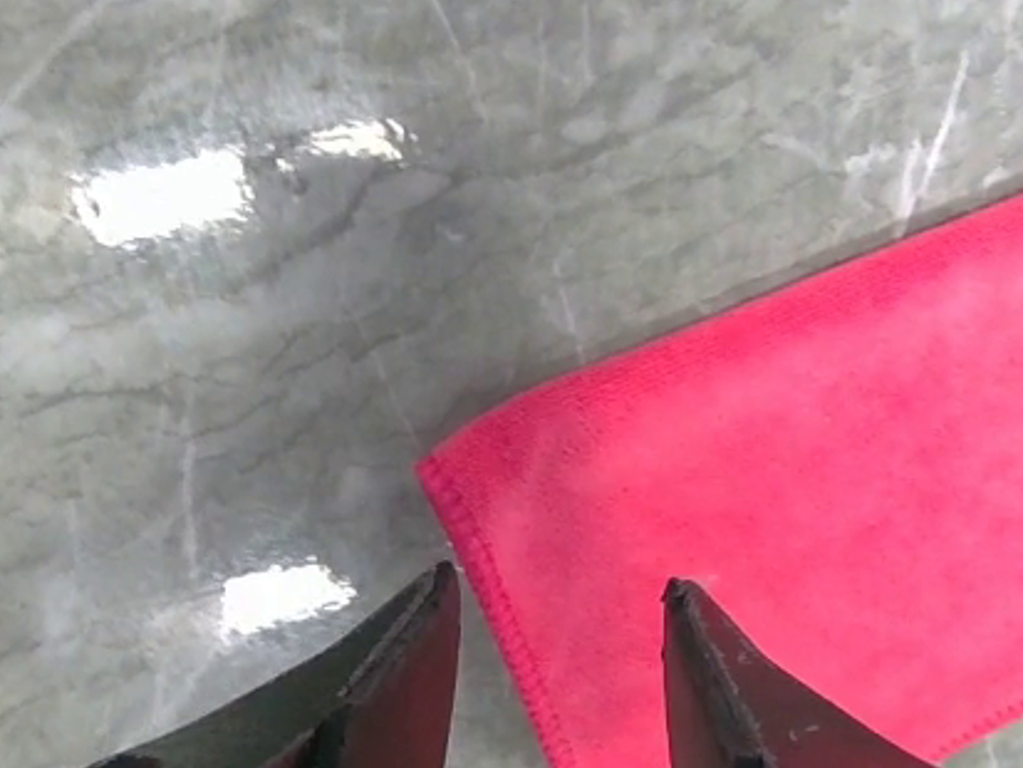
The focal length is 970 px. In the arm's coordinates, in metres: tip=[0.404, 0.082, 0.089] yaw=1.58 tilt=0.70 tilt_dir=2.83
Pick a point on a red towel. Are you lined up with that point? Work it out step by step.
Red towel: pixel (979, 462)
Spot straight below the gripper: (490, 489)
Error right in the picture ~ 0.128 m
Error up in the picture ~ 0.001 m
Picture right, in the arm's axes = (cos(yaw), sin(yaw)) = (cos(1.58), sin(1.58)) = (-0.009, 1.000)
Picture up, in the arm's axes = (-sin(yaw), cos(yaw)) = (-1.000, -0.009)
Move = error right * picture right + error up * picture up = 0.128 * (-0.009, 1.000) + 0.001 * (-1.000, -0.009) = (-0.002, 0.128) m
New position = tip + move = (0.404, 0.082) + (-0.002, 0.128) = (0.402, 0.210) m
Length of the move = sqrt((-0.002)**2 + 0.128**2) = 0.128 m
Lined up (within 0.02 m)? 0.128 >= 0.02, so no
